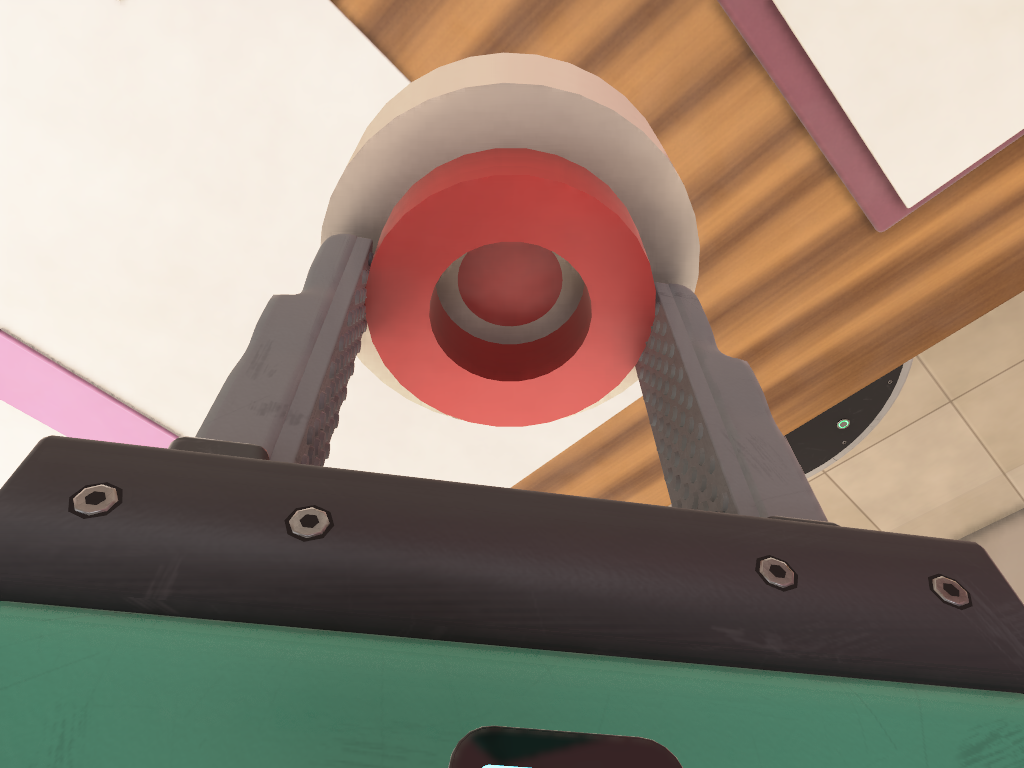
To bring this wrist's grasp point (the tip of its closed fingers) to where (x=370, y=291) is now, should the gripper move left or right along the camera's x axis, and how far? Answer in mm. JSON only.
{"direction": "left", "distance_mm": 30}

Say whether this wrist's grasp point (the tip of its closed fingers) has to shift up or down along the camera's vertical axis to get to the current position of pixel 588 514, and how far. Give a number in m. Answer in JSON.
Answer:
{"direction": "down", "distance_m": 0.035}

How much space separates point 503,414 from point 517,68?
0.257ft

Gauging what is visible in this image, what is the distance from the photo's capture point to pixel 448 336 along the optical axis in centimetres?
16.7

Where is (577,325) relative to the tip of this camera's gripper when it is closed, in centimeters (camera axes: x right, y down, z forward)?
(1.6, 0.6, 0.3)

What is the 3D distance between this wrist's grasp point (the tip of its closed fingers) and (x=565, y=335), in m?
0.017

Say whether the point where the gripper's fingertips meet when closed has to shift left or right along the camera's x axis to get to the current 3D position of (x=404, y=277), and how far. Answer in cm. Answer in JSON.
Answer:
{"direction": "left", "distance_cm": 2.2}

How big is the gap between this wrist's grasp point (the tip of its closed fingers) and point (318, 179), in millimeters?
312

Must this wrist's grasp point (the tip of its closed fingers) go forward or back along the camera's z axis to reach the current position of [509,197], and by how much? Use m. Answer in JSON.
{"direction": "back", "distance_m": 0.025}

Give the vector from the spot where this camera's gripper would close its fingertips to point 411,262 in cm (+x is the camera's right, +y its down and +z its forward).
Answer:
(-2.0, -0.5, -1.7)

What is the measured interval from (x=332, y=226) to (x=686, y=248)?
0.082m

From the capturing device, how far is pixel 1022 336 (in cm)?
140.2

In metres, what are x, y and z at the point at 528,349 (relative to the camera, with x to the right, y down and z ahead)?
(0.004, -0.009, 0.175)

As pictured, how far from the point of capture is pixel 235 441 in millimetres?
96

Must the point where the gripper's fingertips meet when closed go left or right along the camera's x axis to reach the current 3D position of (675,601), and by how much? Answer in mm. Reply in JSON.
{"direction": "right", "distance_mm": 17}

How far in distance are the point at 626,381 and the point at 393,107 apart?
0.290 ft

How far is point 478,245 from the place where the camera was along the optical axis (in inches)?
5.69

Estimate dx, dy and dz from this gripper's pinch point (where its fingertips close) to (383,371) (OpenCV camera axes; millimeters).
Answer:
(-33, 17, 19)

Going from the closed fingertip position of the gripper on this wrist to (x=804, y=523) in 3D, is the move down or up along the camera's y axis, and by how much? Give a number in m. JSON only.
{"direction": "down", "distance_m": 0.037}

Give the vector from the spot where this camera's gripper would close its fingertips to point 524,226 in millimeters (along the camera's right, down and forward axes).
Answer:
(3, -12, -22)
